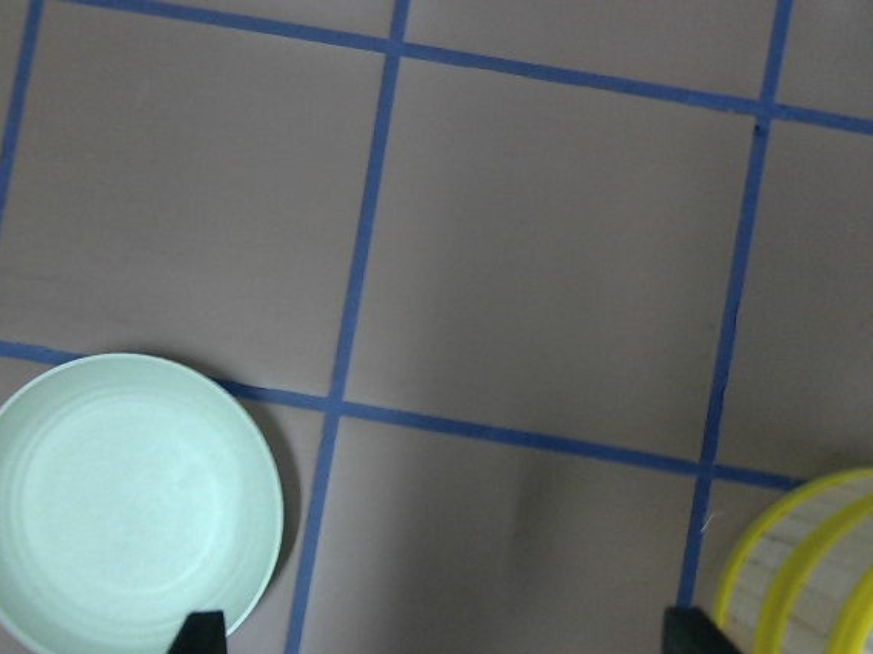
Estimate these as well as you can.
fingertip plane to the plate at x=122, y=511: 0.304 meters.
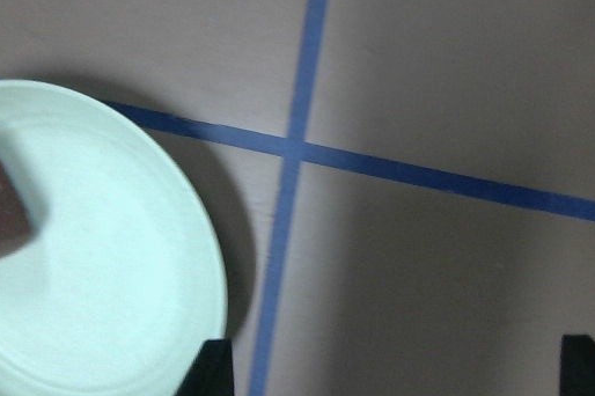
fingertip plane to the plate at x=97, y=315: 0.136 meters.
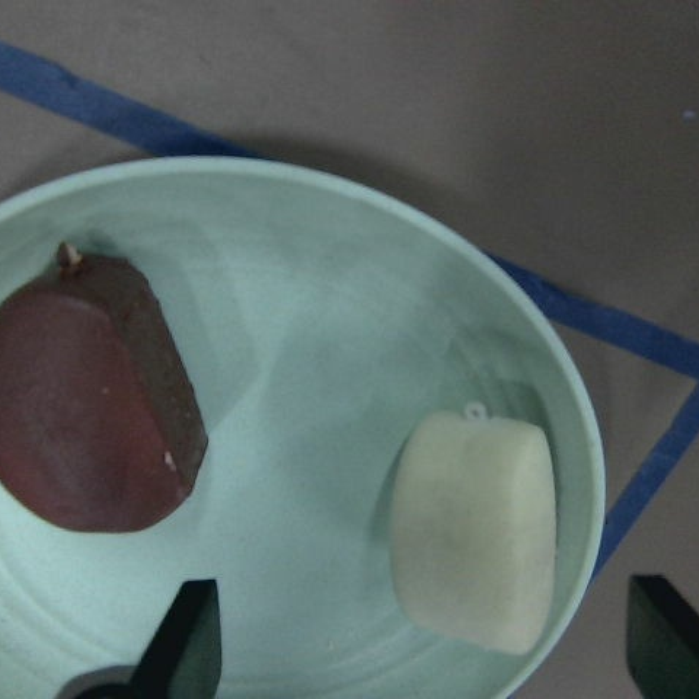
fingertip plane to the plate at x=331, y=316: 0.027 meters.
